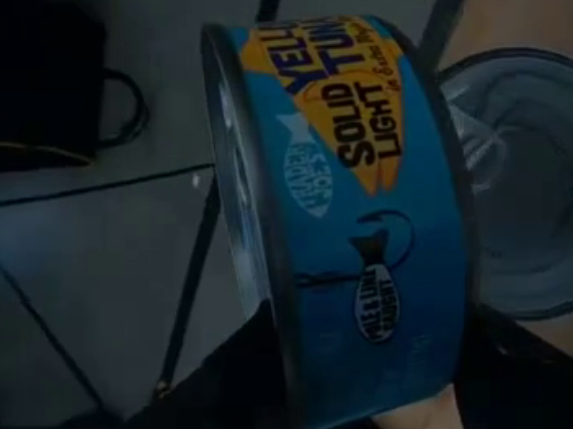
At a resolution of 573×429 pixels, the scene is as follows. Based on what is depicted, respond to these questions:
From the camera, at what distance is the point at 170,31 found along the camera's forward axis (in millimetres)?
2044

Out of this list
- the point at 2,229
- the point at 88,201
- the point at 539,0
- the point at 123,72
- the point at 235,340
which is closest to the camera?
the point at 235,340

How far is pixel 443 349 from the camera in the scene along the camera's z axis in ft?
0.296

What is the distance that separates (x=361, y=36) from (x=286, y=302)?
0.170ft

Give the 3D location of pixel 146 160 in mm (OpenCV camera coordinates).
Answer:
(-581, -223, 2288)

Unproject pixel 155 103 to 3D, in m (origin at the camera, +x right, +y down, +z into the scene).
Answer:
(-0.513, -0.440, 2.179)

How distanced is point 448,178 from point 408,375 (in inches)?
1.39

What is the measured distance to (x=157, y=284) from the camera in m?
2.276

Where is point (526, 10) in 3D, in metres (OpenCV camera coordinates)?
(0.083, -0.071, 0.178)

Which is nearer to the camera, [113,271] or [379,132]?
[379,132]

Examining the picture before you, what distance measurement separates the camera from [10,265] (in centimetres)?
326.3

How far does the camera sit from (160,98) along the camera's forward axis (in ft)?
7.056

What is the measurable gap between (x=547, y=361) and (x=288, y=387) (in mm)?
39

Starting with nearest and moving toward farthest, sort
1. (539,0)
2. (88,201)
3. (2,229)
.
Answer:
(539,0)
(88,201)
(2,229)

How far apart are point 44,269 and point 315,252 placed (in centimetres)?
319.1

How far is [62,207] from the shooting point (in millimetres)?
2756

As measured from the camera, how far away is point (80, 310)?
9.130ft

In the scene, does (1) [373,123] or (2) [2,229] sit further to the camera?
(2) [2,229]

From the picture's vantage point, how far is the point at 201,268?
2.056 m

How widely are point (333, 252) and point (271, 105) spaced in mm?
26

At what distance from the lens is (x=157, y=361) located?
2.366 m

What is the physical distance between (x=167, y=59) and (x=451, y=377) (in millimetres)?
2141

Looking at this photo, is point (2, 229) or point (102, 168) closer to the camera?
point (102, 168)
